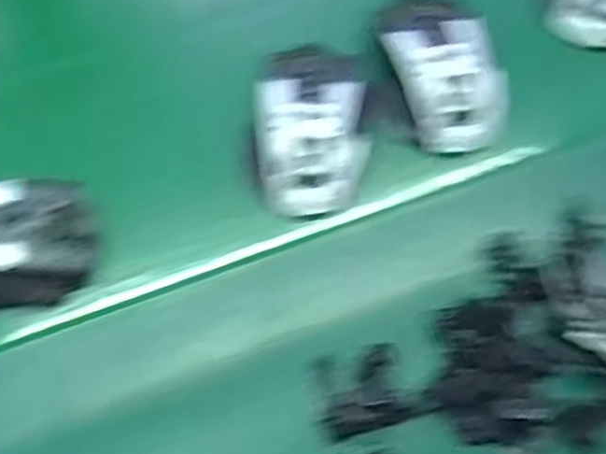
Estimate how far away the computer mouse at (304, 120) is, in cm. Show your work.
Edge pixels: (311, 44), (311, 219)
Real size: about 10.8 cm
Size in pixels = 219 - 44 = 175 px
Focal length: about 700 px
Depth = focal length * real size / size in pixels = 700 * 10.8 / 175 = 43.2 cm
